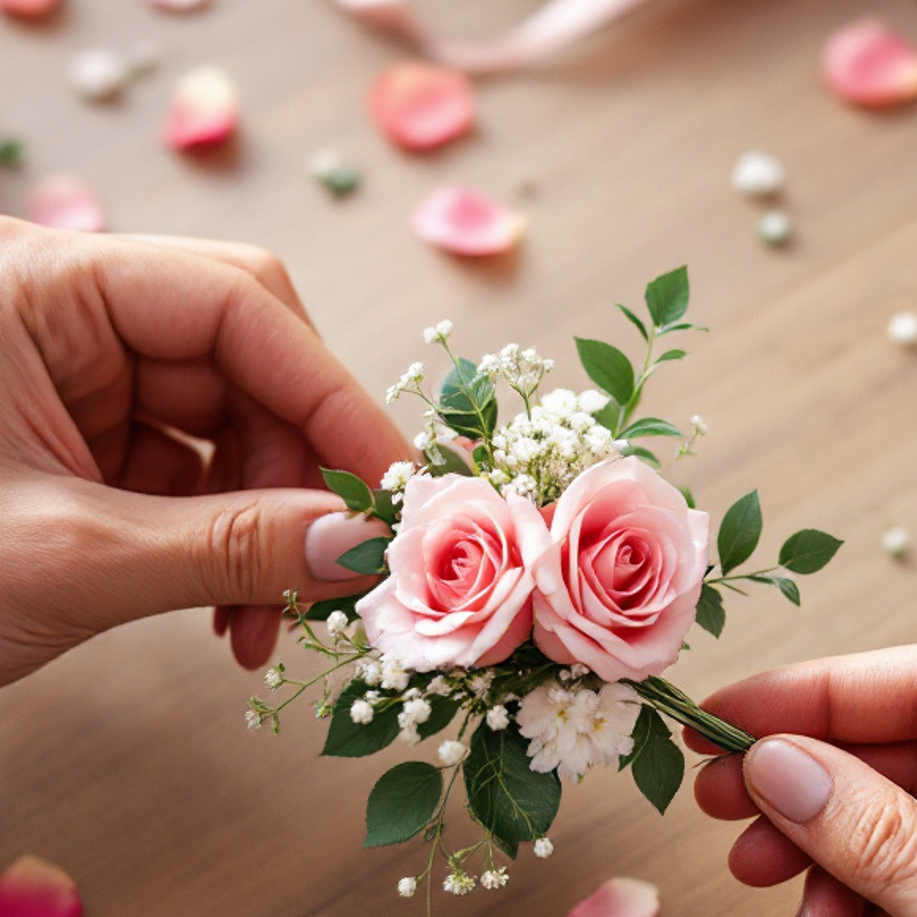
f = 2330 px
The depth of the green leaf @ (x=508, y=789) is 478 mm.
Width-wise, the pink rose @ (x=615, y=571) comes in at 35 mm.
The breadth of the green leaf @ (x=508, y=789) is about 19 mm.
